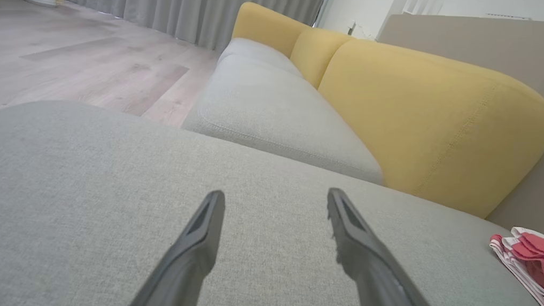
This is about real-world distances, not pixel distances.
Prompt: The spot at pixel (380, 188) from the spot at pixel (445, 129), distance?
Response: 11.4 in

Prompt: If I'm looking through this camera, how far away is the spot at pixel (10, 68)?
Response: 48.1 in

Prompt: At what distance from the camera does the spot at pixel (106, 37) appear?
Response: 91.8 in

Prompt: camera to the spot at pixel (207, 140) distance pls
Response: 17.8 in

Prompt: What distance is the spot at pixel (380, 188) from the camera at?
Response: 20.1 in

